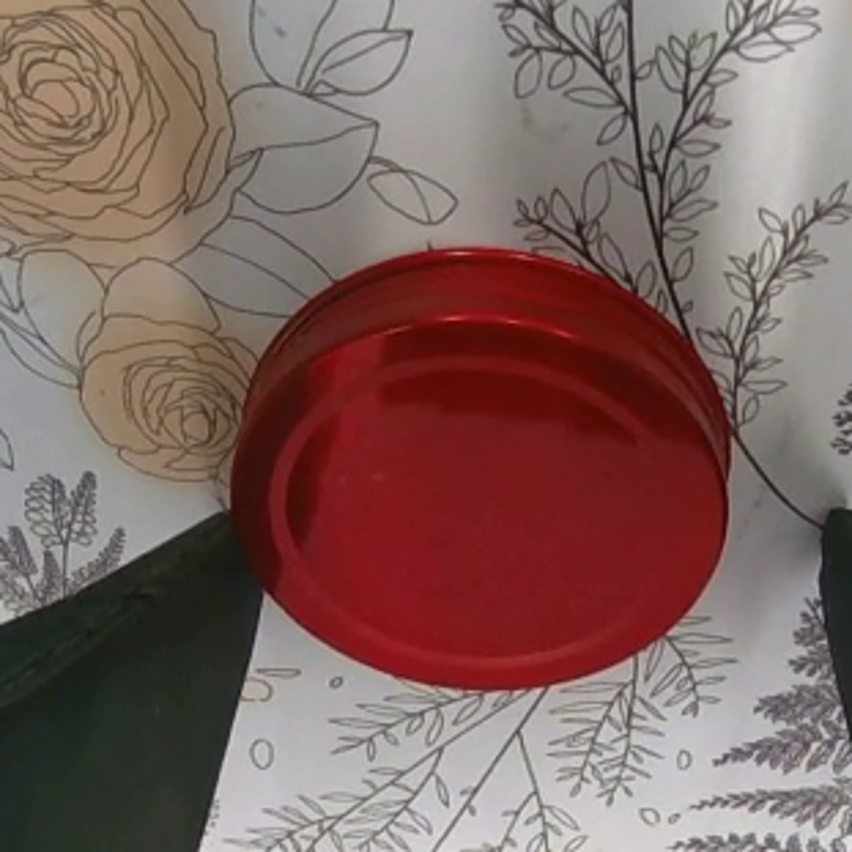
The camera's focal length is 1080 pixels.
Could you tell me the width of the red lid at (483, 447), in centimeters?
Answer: Approx. 5.9 centimeters
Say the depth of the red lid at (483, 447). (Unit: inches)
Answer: Approx. 5.0 inches
